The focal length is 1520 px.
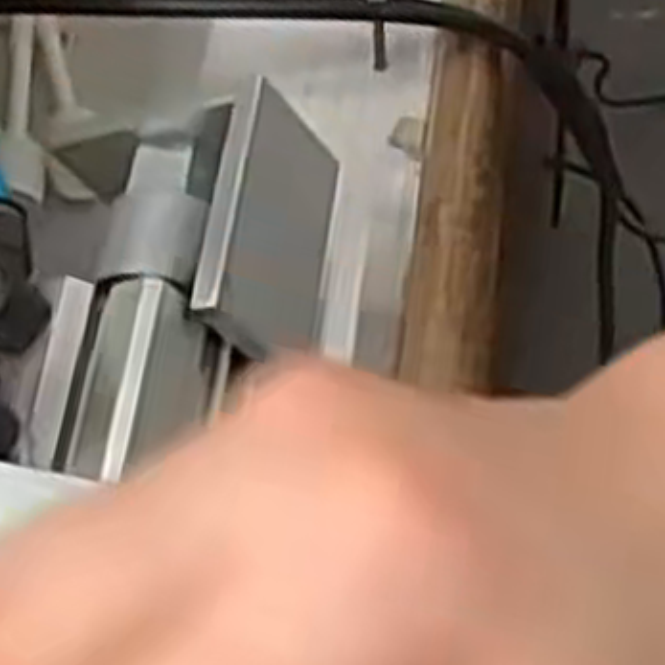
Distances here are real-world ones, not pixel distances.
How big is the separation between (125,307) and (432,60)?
0.18m

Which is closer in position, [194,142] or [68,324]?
[68,324]

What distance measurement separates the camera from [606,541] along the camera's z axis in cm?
17.9

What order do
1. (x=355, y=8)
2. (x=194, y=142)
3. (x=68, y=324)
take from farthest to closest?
1. (x=355, y=8)
2. (x=194, y=142)
3. (x=68, y=324)

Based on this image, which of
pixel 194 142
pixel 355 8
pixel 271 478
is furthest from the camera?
pixel 355 8

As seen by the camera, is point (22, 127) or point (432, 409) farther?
point (22, 127)

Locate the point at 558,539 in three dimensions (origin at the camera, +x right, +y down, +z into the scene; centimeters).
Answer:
(2.6, 2.4, 17.4)

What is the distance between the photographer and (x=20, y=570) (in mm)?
179

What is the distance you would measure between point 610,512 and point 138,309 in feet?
0.48

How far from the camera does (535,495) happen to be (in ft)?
0.58

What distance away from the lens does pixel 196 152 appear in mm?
353

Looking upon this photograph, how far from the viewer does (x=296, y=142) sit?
351 millimetres

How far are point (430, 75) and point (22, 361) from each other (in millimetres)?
188

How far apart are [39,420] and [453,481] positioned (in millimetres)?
147

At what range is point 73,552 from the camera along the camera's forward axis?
0.18 meters

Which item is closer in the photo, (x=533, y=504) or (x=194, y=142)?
(x=533, y=504)

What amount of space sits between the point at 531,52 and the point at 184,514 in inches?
12.16

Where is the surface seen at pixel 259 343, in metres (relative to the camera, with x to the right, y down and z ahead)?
(-0.015, 0.002, 0.319)

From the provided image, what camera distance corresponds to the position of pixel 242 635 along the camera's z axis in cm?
16.2

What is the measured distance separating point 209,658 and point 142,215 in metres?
0.20

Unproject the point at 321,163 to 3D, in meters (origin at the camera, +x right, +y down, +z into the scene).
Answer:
(-0.003, -0.040, 0.357)

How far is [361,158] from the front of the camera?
17.37 inches

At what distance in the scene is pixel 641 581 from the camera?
0.593 feet
